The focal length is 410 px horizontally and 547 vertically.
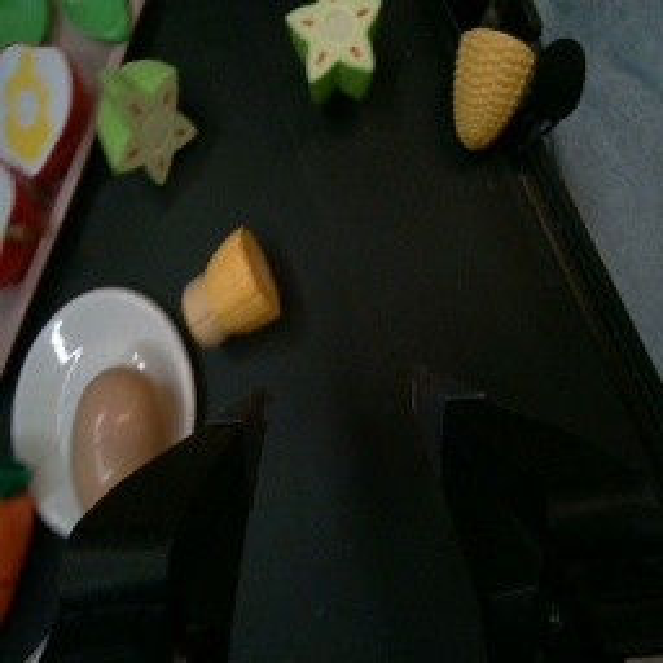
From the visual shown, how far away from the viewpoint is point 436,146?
0.233m

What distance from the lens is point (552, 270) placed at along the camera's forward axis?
0.223m

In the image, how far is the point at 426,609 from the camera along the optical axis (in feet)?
0.695

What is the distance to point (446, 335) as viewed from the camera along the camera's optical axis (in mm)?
223

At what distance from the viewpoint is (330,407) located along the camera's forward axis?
0.735 feet

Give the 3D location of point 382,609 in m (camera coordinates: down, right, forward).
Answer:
(0.109, 0.026, 0.213)

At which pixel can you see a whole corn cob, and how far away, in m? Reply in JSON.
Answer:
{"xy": [493, 86], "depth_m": 0.203}

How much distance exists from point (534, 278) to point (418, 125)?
93 millimetres

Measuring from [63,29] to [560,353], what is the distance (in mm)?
336

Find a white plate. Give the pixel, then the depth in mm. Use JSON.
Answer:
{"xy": [58, 389], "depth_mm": 233}

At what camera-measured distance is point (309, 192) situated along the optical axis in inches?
9.26

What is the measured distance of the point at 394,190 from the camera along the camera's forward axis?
0.233 meters

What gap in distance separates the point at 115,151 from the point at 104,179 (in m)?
0.040

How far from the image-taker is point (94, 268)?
240 mm

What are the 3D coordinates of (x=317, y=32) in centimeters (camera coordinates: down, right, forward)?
(-12.1, -0.8, 21.5)

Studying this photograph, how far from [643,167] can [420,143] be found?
255 millimetres
